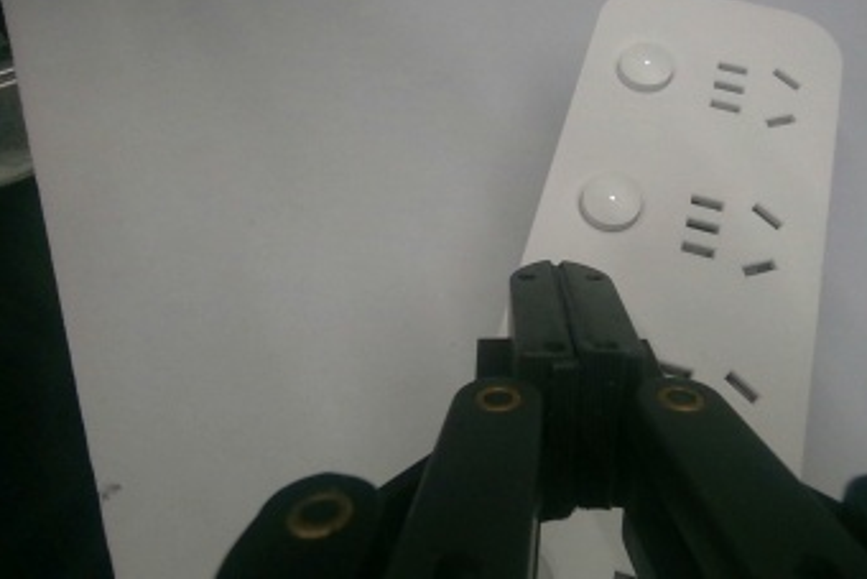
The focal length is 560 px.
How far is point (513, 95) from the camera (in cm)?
18.3
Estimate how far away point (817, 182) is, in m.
0.133
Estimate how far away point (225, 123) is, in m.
0.181
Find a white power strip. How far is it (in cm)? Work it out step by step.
Location: (687, 192)
Opposite edges: (539, 208), (825, 239)
Span in pixels = √((825 − 539)² + (239 − 208)²) = 288 px
Physical span ≈ 6.7 cm
Depth = focal length × physical span / span in pixels = 560 × 6.7 / 288 = 13.0 cm
